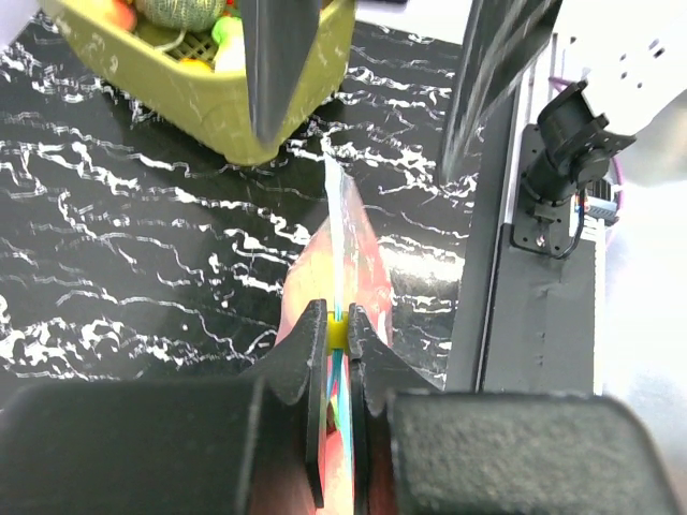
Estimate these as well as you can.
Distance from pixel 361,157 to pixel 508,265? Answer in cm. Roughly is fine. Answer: roughly 23 centimetres
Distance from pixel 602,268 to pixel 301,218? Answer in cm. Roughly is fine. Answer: roughly 38 centimetres
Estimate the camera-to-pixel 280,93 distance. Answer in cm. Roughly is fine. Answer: roughly 17 centimetres
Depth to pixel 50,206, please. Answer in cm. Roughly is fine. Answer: roughly 51 centimetres
